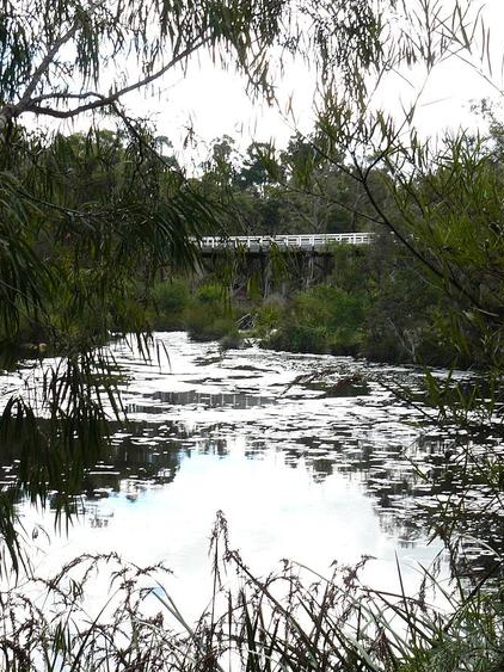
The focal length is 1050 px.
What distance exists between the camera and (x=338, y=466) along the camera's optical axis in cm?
839

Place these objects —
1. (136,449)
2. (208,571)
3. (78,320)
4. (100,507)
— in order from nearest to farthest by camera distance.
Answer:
(78,320) → (208,571) → (100,507) → (136,449)

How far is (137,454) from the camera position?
28.6 feet

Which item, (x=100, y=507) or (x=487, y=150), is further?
(x=100, y=507)

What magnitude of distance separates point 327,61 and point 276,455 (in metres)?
5.02

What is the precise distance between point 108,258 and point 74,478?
0.73 meters

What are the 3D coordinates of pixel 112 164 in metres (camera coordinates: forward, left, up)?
(3.78, 0.50, 0.62)

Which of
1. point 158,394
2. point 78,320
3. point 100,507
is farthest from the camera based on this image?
point 158,394

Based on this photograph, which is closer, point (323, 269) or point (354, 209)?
point (354, 209)

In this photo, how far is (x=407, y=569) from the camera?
5.84 meters

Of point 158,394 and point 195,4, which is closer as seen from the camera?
point 195,4

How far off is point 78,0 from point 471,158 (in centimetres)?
267

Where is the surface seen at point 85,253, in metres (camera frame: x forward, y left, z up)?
(3.46, 0.55, 0.27)

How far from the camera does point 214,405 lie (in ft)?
37.5

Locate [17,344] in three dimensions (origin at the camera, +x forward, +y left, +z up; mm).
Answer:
(3010, 673, -24)

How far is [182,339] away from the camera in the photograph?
63.8 ft

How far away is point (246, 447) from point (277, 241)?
5.42 m

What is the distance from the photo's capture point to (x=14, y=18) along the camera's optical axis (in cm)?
359

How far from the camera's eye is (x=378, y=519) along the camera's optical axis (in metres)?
6.77

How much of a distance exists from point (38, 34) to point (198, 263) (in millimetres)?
1072

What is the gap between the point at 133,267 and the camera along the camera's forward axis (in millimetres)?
3424

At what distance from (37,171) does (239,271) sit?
84 centimetres

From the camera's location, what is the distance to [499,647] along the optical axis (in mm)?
1360
